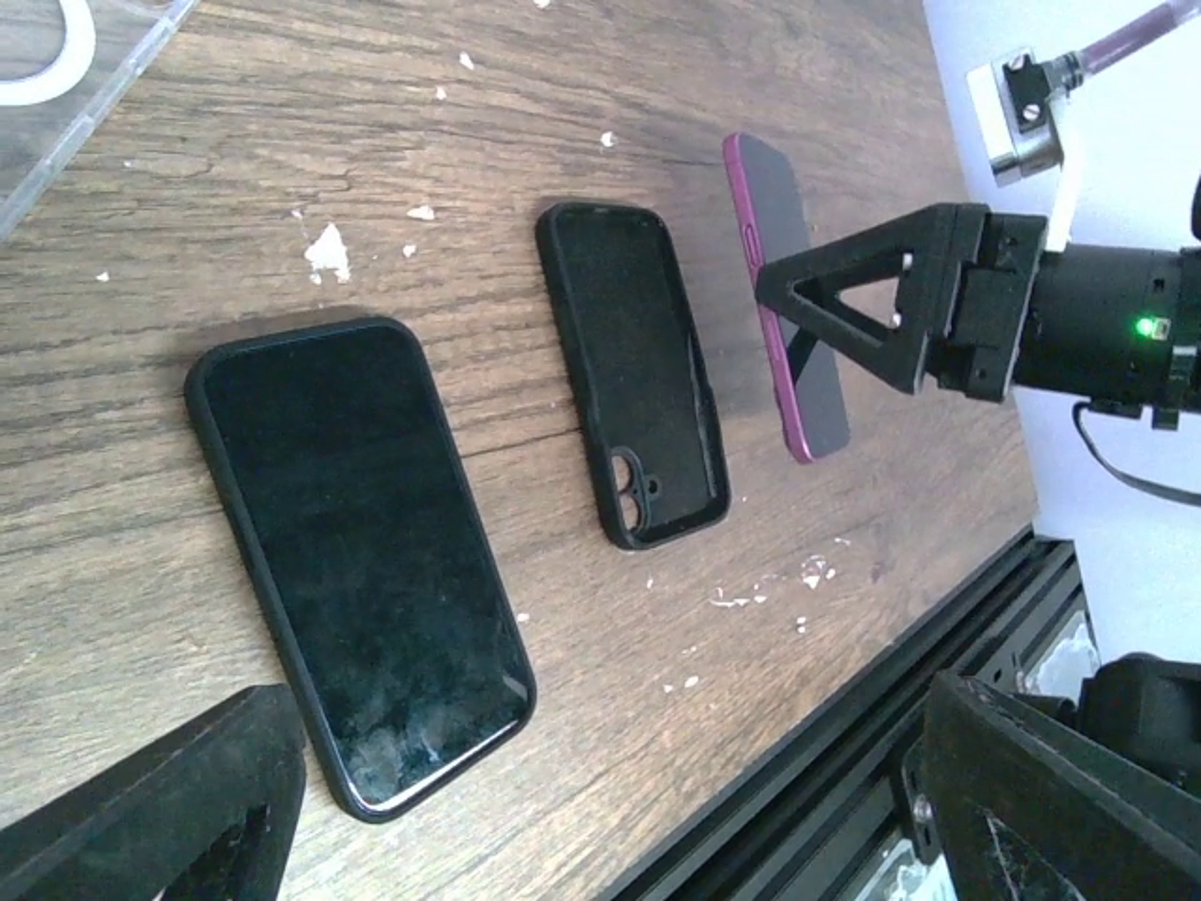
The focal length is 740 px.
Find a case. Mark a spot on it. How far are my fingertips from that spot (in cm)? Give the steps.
Where the fingertips would meet: at (612, 724), depth ≈ 9.5 cm
Case: at (633, 368), depth ≈ 32.8 cm
Ahead = object depth - fingertip depth = 32.8 - 9.5 = 23.3 cm
Right of the fingertips ≈ 1.1 cm
Down from the fingertips ≈ -7.4 cm
Total distance = sqrt(ahead^2 + right^2 + down^2) = sqrt(23.3^2 + 1.1^2 + (-7.4)^2) = 24.5 cm
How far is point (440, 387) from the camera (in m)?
0.269
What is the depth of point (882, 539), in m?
0.470
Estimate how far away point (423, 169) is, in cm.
27.7
